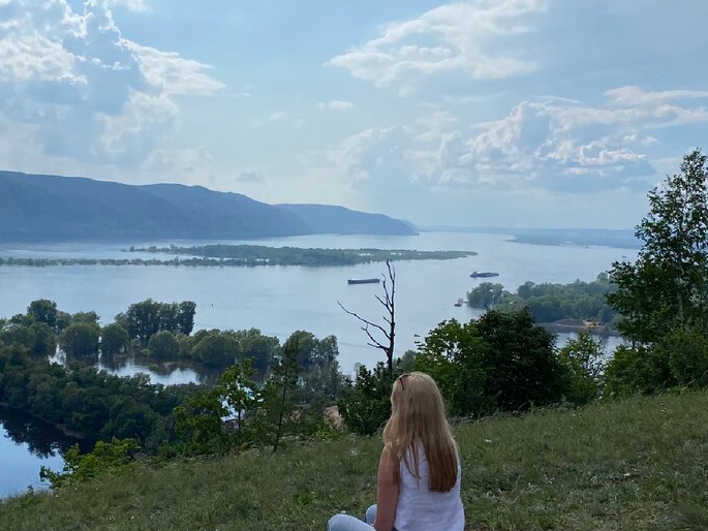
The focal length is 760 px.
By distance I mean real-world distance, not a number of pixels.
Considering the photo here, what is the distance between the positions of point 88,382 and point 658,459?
57.9 m

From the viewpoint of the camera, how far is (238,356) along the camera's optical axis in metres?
73.4

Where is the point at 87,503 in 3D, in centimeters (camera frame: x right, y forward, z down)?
(-437, 1183, 392)

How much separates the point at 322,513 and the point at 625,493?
337 cm

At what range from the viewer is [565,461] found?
10.6 meters

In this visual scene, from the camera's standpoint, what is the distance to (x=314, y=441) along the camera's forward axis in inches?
735

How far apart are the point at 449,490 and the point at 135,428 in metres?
48.0

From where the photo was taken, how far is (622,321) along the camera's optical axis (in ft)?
133

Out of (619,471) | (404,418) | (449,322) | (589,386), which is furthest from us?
(589,386)

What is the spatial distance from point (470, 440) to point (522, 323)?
19716 mm

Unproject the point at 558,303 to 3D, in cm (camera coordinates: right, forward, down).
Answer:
(2105, 8217, 418)

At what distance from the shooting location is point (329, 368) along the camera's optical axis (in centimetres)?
6043

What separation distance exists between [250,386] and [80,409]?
38.2 metres

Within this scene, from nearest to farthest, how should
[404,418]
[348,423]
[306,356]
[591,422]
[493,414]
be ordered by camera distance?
[404,418], [591,422], [493,414], [348,423], [306,356]

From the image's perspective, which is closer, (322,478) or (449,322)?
(322,478)

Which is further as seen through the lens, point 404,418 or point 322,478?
point 322,478

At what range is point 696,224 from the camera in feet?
131

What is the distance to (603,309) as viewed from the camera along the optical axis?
257ft

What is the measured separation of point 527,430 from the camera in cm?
1404

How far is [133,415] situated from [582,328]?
36752mm

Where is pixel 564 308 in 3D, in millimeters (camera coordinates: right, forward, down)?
(21436, 81224, 4666)

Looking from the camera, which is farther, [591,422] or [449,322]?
[449,322]

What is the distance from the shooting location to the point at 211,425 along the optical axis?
80.4ft
